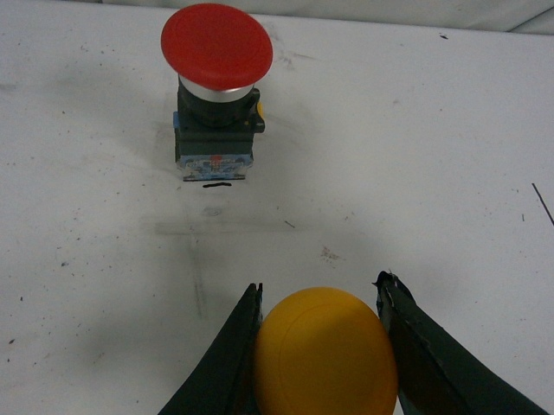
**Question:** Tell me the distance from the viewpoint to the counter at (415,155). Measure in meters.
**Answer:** Approx. 0.217 m.

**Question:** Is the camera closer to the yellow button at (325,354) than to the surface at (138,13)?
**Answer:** Yes.

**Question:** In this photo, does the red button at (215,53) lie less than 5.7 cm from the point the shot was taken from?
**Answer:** No.

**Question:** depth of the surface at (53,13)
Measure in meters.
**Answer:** Approx. 0.205 m.

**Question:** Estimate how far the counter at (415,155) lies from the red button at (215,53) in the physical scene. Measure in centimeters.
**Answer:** Approx. 14.9 cm.

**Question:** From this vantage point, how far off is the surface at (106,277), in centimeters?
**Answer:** Approx. 15.1 cm.

